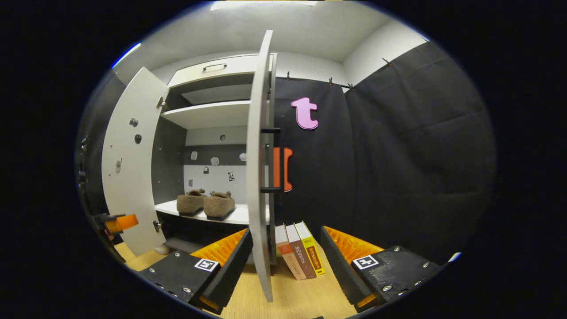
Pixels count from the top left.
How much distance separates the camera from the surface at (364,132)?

942 mm

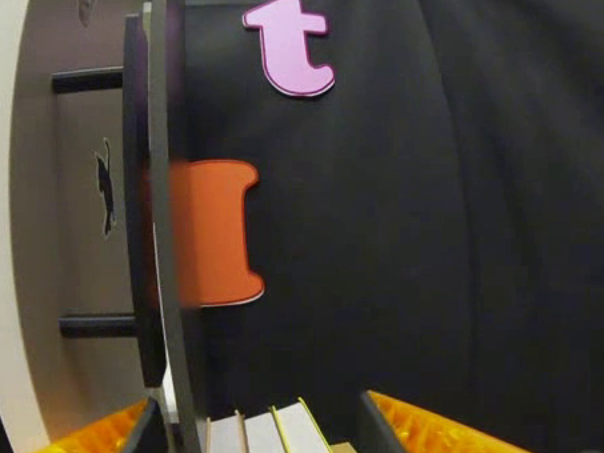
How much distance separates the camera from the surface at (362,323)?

873 mm

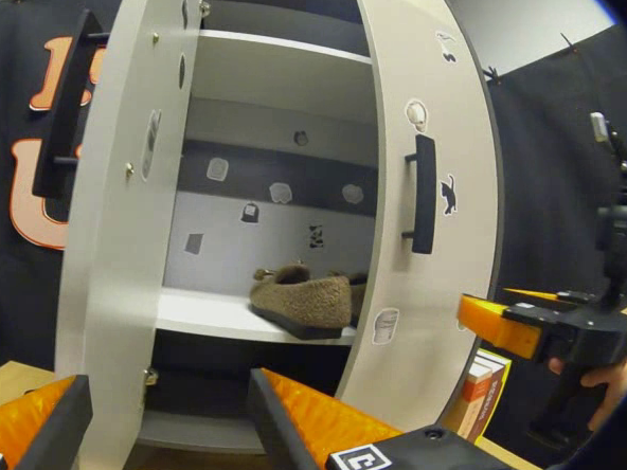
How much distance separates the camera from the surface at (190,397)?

475 mm

